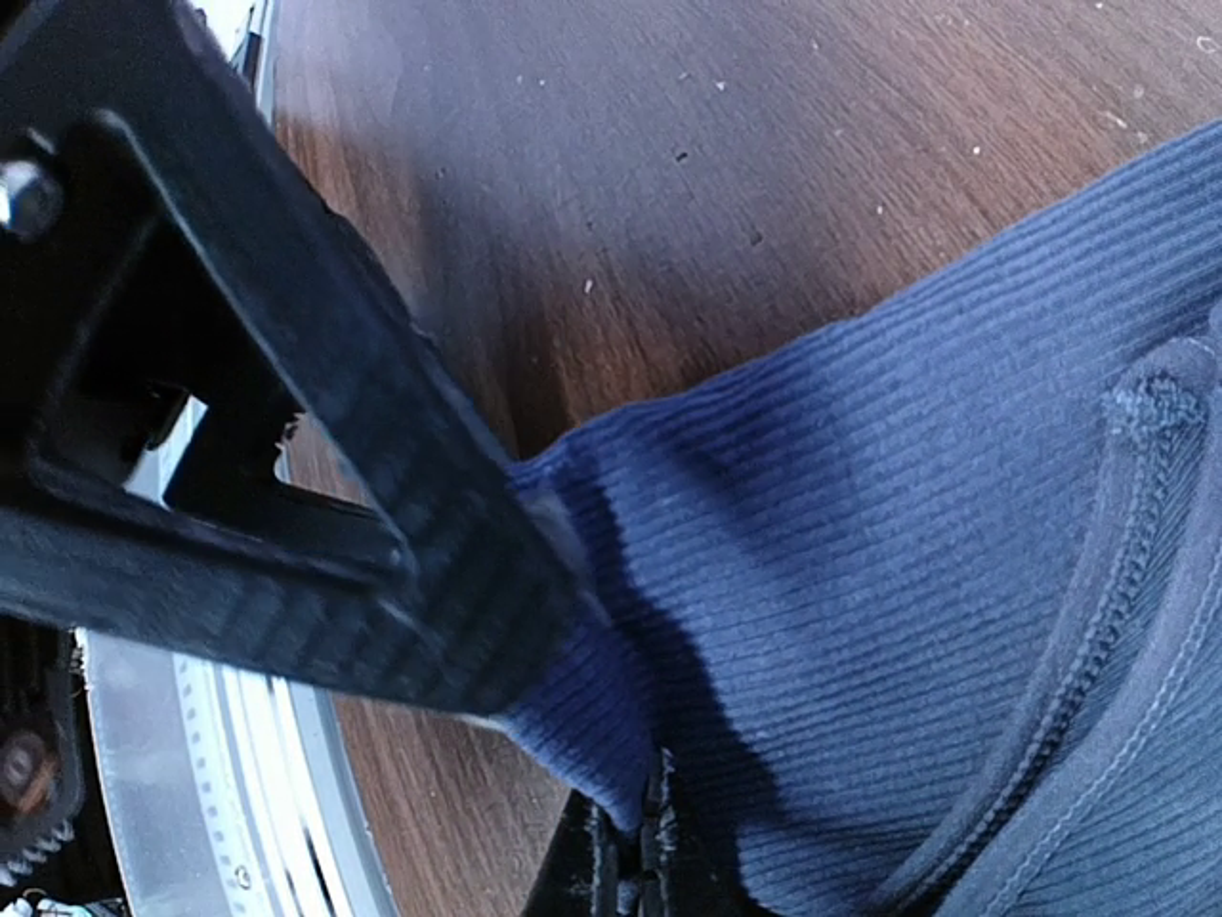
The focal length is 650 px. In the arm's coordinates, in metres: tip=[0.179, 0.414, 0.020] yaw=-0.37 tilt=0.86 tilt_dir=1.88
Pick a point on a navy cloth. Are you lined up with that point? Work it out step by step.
Navy cloth: pixel (898, 558)
Spot straight below the gripper: (653, 792)
Offset right in the image ≈ 0.042 m
Offset up in the image ≈ 0.036 m
Image right, in the arm's axes = (cos(yaw), sin(yaw)) = (cos(-0.37), sin(-0.37)) = (0.932, -0.362)
Image up, in the arm's axes = (-sin(yaw), cos(yaw)) = (0.362, 0.932)
Move = offset right × image right + offset up × image up = 0.042 × (0.932, -0.362) + 0.036 × (0.362, 0.932) = (0.052, 0.018) m
New position = tip + move = (0.179, 0.414) + (0.052, 0.018) = (0.231, 0.432) m
Distance to move = √(0.052² + 0.018²) = 0.055 m
Lined up (within 0.02 m)? 0.055 ≥ 0.02, so no
